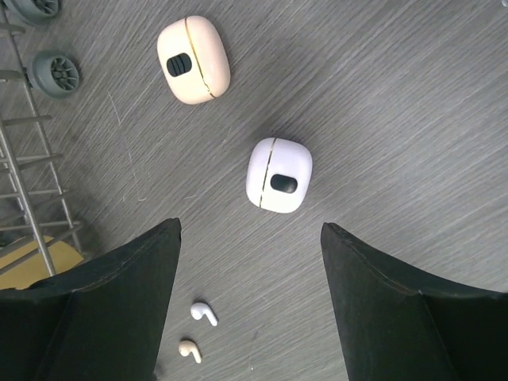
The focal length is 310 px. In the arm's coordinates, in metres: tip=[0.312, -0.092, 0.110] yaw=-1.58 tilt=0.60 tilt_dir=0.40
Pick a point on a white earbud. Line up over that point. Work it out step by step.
White earbud: at (198, 309)
Where the gripper would land: (278, 183)
Offset right in the image ≈ -0.076 m
Offset up in the image ≈ -0.139 m
Image right, in the arm's axes = (cos(yaw), sin(yaw)) = (cos(-1.58), sin(-1.58)) = (-0.009, -1.000)
Image up, in the arm's axes = (-sin(yaw), cos(yaw)) = (1.000, -0.009)
Move = offset right × image right + offset up × image up = -0.076 × (-0.009, -1.000) + (-0.139) × (1.000, -0.009) = (-0.138, 0.077) m
Goal = tip + move = (0.312, -0.092) + (-0.138, 0.077) = (0.174, -0.015) m
Length of the move = √((-0.138)² + 0.077²) = 0.158 m
Already lined up (within 0.02 m)? 0.158 ≥ 0.02, so no
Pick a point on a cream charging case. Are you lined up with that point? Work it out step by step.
Cream charging case: at (193, 59)
Where the gripper would land: (278, 183)
Offset right in the image ≈ -0.057 m
Offset up in the image ≈ 0.079 m
Image right, in the arm's axes = (cos(yaw), sin(yaw)) = (cos(-1.58), sin(-1.58)) = (-0.009, -1.000)
Image up, in the arm's axes = (-sin(yaw), cos(yaw)) = (1.000, -0.009)
Move = offset right × image right + offset up × image up = -0.057 × (-0.009, -1.000) + 0.079 × (1.000, -0.009) = (0.080, 0.056) m
Goal = tip + move = (0.312, -0.092) + (0.080, 0.056) = (0.392, -0.036) m
Length of the move = √(0.080² + 0.056²) = 0.098 m
Lined up (within 0.02 m)? 0.098 ≥ 0.02, so no
